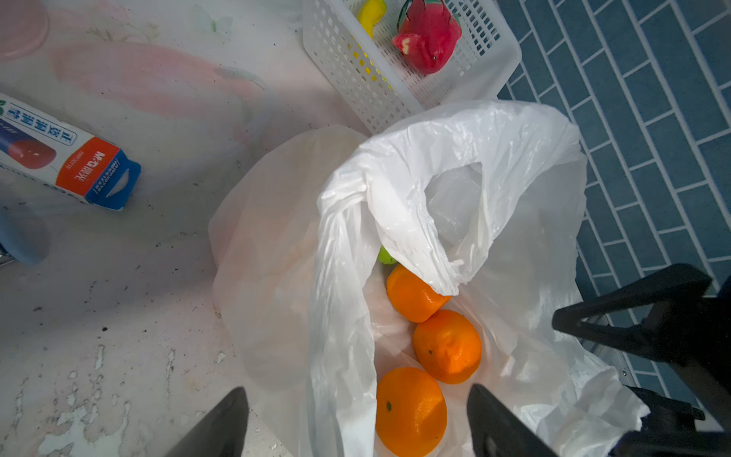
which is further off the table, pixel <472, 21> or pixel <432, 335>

Pixel <472, 21>

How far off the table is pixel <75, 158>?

1.7 cm

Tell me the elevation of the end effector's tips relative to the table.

18.5 cm

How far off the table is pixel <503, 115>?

21.1 cm

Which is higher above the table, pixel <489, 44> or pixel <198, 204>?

Pixel <489, 44>

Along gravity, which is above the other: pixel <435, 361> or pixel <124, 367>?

Pixel <435, 361>

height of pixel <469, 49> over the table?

5.3 cm

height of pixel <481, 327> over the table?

7.6 cm

